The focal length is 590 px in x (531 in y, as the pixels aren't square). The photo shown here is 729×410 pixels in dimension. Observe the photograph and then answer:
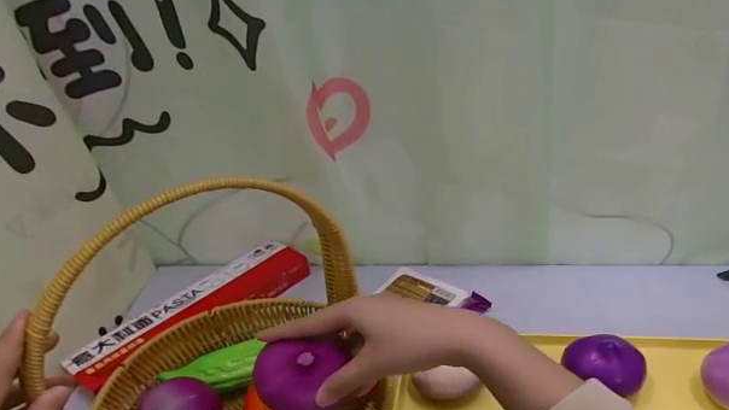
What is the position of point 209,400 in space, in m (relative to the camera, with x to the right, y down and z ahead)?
(-0.136, 0.191, 0.521)

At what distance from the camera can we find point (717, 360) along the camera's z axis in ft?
1.614

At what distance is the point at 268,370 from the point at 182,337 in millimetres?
217

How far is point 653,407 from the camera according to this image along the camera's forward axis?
51.5 centimetres

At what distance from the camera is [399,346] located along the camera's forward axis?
14.52 inches

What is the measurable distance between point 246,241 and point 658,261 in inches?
20.55

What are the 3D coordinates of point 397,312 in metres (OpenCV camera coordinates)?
(0.021, 0.077, 0.374)

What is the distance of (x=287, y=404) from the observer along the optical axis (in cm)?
40.1

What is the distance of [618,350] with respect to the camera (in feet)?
1.657

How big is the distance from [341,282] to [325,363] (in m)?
0.138

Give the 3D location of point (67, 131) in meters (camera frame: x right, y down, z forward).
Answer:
(-0.287, -0.075, 0.652)

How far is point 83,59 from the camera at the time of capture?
0.681 metres

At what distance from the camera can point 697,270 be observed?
2.218 ft

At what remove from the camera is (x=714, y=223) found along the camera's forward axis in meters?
0.656

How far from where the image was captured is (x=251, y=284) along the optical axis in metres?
0.714
